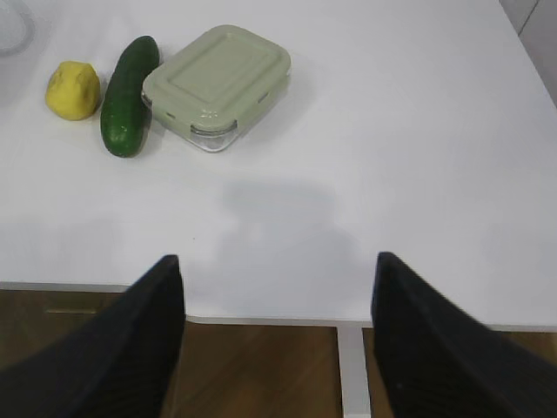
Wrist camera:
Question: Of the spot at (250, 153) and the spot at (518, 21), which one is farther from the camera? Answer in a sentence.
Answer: Looking at the spot at (518, 21) and the spot at (250, 153), the one further back is the spot at (518, 21).

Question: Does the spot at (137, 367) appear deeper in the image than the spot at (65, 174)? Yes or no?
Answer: No.

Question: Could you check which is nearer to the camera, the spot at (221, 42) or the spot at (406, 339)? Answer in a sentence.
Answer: Between the spot at (221, 42) and the spot at (406, 339), the one more in the foreground is the spot at (406, 339).

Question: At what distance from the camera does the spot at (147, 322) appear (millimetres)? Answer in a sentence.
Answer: Seen from the camera, the spot at (147, 322) lies at a depth of 88 mm.

